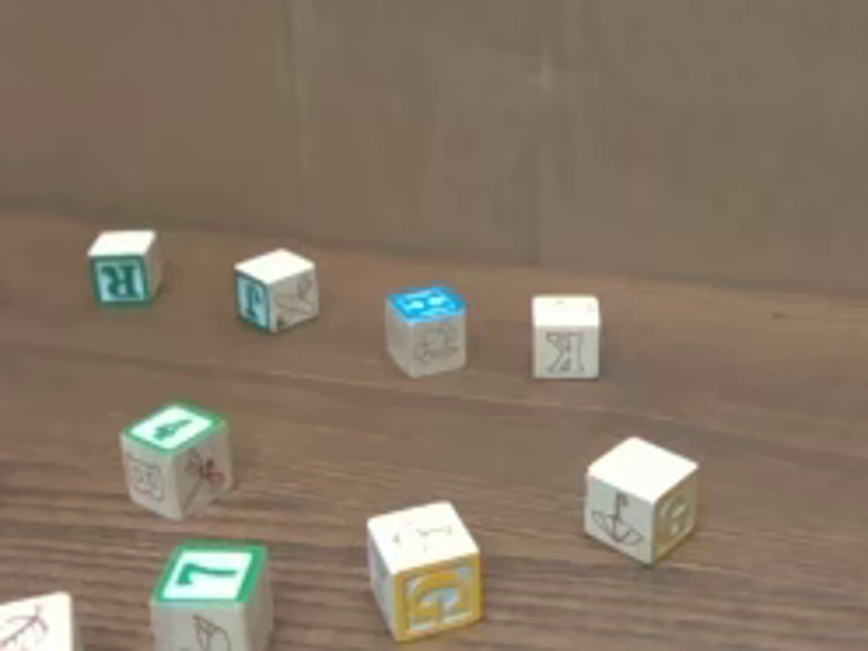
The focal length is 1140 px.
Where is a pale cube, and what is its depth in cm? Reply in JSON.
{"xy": [211, 593], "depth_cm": 34.4}
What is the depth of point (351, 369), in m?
0.54
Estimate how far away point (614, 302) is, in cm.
60.8
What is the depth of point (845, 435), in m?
0.48
